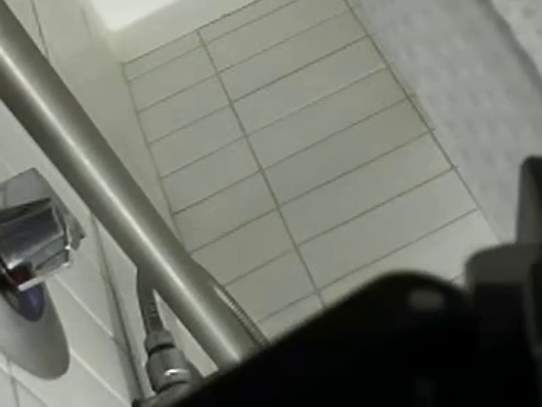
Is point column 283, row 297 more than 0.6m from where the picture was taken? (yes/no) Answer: Yes
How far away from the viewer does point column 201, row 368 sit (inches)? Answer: 40.7in
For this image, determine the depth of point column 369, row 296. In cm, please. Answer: 12.0cm
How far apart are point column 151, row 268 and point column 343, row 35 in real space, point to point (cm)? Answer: 84.4cm
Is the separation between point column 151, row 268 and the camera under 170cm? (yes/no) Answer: Yes
